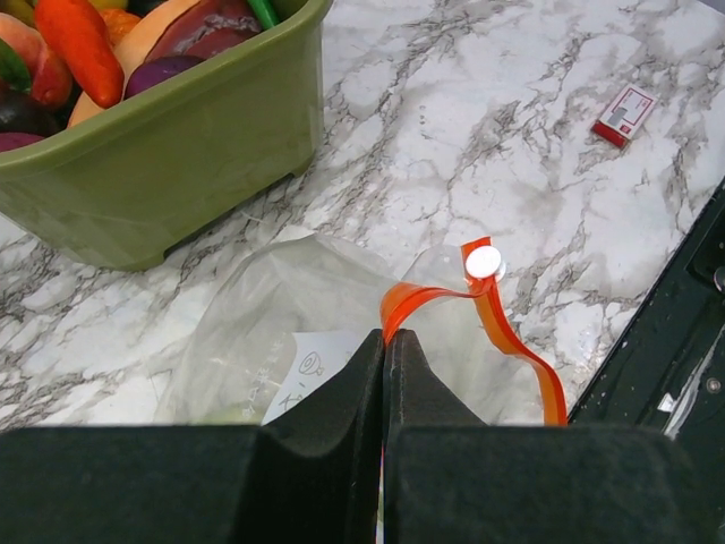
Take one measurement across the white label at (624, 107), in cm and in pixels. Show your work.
Real span: about 3.6 cm
Opposite edges: (613, 100), (643, 120)
Apparent span = sqrt((643 - 613)^2 + (120 - 100)^2) = 36 px
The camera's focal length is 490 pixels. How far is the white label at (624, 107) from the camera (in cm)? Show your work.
Distance from the camera = focal length * real span / apparent span = 490 * 3.6 / 36 = 49.0 cm
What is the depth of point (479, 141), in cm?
47.6
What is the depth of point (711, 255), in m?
0.44
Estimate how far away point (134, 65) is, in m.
0.35
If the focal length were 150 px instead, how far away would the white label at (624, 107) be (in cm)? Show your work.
Distance from the camera = focal length * real span / apparent span = 150 * 3.6 / 36 = 15.0 cm
